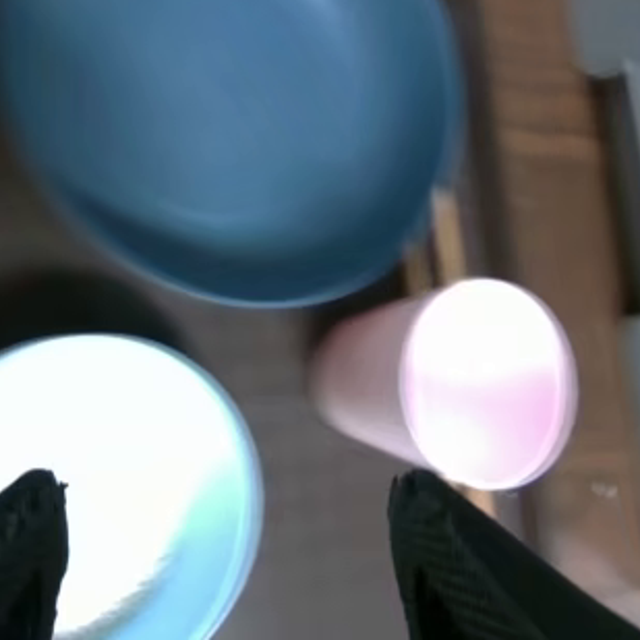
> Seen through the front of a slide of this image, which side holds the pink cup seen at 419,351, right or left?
Right
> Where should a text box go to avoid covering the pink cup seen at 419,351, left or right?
Left
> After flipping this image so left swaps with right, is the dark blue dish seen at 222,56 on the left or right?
Right
